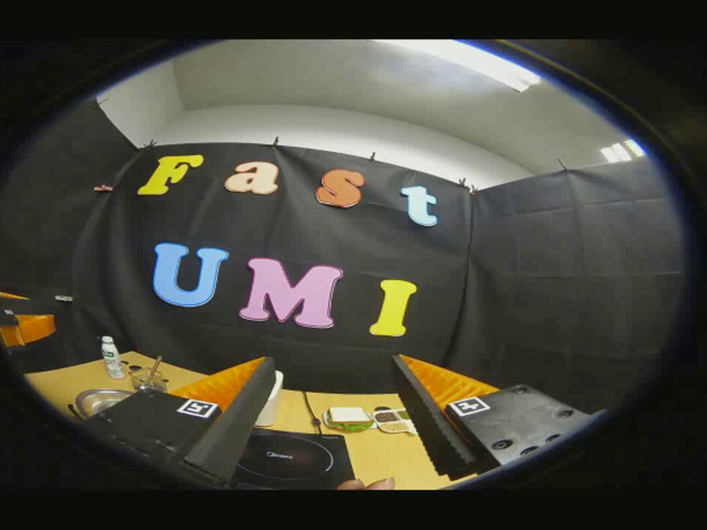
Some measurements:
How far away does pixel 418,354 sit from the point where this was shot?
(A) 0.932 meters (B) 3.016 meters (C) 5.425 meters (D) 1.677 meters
(A)
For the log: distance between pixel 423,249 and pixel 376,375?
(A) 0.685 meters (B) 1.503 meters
(A)
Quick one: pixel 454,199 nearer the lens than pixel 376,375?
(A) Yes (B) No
(B)
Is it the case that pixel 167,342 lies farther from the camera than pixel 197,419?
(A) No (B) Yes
(B)
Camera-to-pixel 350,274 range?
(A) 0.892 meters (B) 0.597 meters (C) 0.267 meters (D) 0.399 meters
(A)
